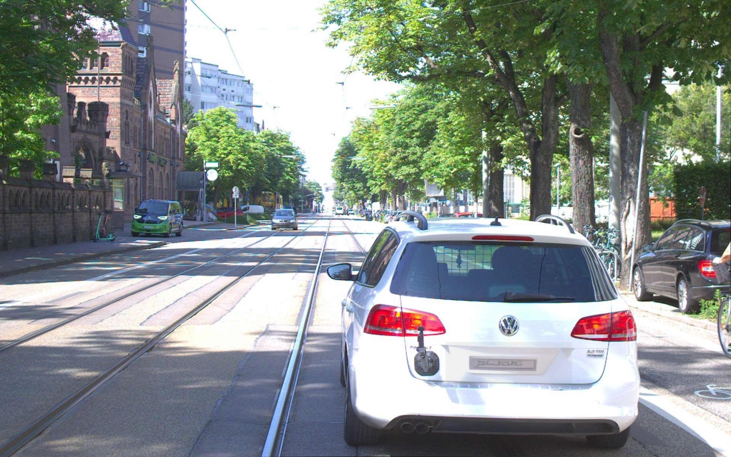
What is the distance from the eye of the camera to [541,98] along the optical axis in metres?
40.3

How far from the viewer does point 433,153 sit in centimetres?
7789

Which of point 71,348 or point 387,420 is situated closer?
point 387,420

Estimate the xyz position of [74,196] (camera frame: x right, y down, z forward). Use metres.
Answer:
(-10.74, -1.01, 48.47)

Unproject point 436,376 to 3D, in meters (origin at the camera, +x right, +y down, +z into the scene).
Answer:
(0.38, 0.79, 6.79)

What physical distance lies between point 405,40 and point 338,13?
24.5 feet

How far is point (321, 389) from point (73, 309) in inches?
346

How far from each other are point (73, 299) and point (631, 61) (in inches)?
457

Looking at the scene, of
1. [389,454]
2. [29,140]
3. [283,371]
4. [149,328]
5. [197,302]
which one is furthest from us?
[29,140]

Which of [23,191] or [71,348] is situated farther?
[23,191]

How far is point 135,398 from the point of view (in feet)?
33.0

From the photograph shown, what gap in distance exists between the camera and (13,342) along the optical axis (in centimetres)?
1395

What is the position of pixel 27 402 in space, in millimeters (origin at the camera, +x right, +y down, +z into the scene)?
(-2521, 1337, 9818)

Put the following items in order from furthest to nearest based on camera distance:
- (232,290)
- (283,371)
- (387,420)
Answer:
(232,290), (283,371), (387,420)

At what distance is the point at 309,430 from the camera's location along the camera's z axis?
8.74 metres

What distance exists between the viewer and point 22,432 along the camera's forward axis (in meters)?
8.72

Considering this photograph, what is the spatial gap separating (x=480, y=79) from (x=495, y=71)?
19.3 ft

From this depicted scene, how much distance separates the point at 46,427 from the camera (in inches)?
350

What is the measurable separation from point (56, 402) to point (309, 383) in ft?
7.49

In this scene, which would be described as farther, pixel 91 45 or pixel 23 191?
pixel 23 191

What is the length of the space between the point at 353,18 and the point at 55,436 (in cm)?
4143

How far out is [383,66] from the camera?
46.6 m

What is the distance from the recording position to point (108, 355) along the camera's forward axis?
42.1ft
